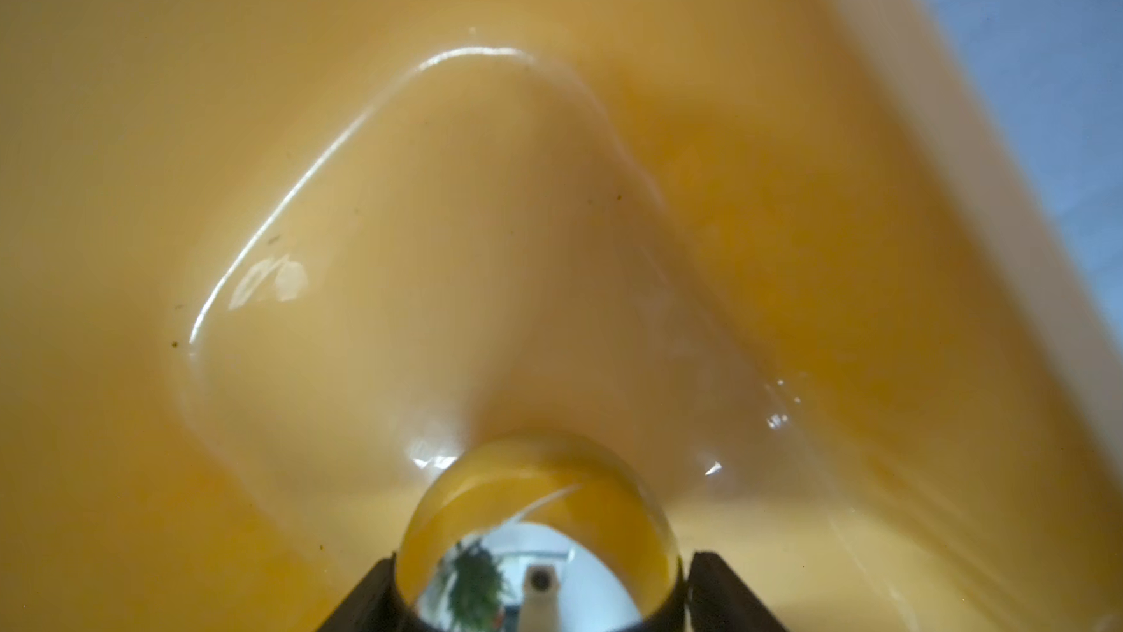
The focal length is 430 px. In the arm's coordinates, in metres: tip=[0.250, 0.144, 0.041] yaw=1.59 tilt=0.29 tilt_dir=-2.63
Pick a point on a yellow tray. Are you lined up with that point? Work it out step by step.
Yellow tray: pixel (403, 225)
Going straight down, the gripper lands at: (546, 581)
Offset right in the picture ≈ -0.040 m
Offset up in the picture ≈ 0.073 m
Picture right, in the arm's axes = (cos(yaw), sin(yaw)) = (cos(1.59), sin(1.59)) = (-0.019, 1.000)
Picture up, in the arm's axes = (-sin(yaw), cos(yaw)) = (-1.000, -0.019)
Move = offset right × picture right + offset up × picture up = -0.040 × (-0.019, 1.000) + 0.073 × (-1.000, -0.019) = (-0.072, -0.041) m
Target = tip + move = (0.250, 0.144) + (-0.072, -0.041) = (0.178, 0.103) m
Distance to move = √((-0.072)² + (-0.041)²) = 0.083 m
Lined up (within 0.02 m)? 0.083 ≥ 0.02, so no
